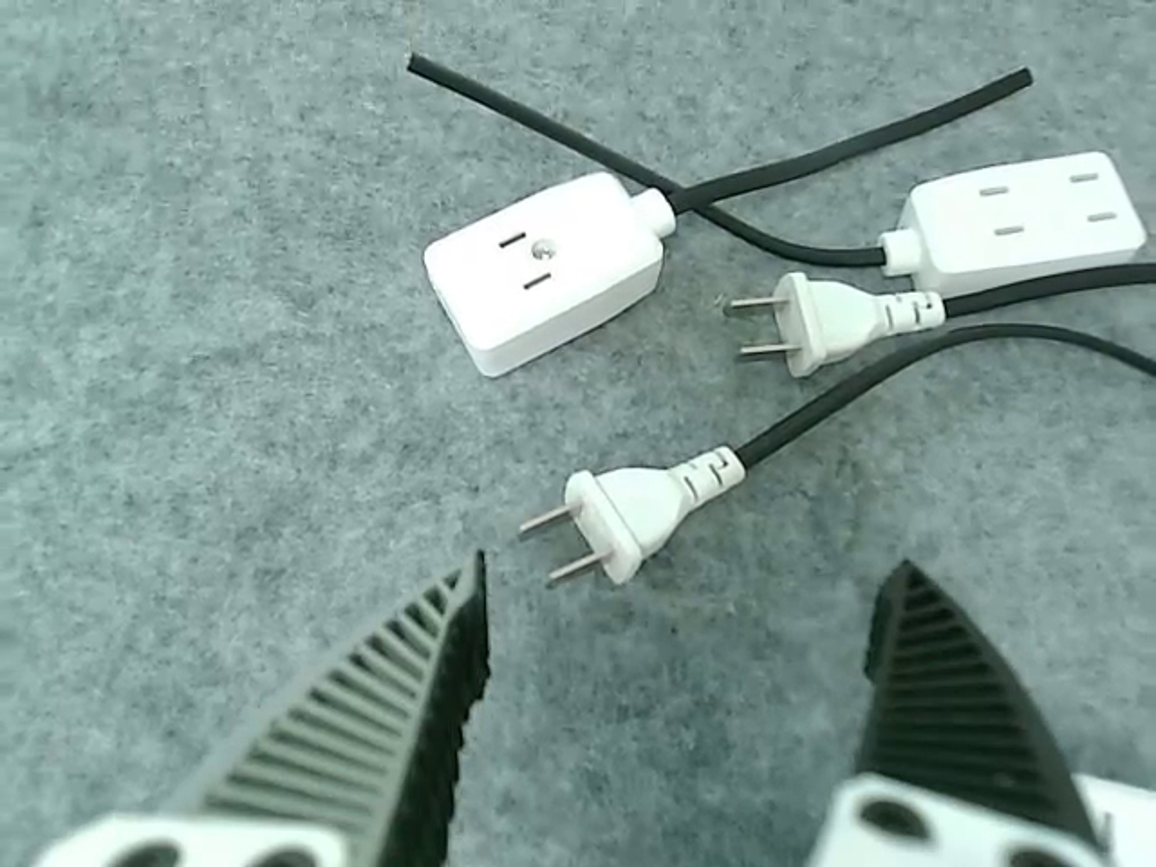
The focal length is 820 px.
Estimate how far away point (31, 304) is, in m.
0.166
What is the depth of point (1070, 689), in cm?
16.6
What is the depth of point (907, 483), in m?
0.172
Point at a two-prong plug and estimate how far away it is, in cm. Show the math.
Position in the image: (627, 510)
Edge pixels: (603, 474), (664, 543)
Apparent size = √((664 - 603)² + (543 - 474)²) = 92 px
Physical size ≈ 1.7 cm
Depth = focal length × physical size / apparent size = 820 × 1.7 / 92 = 15.2 cm
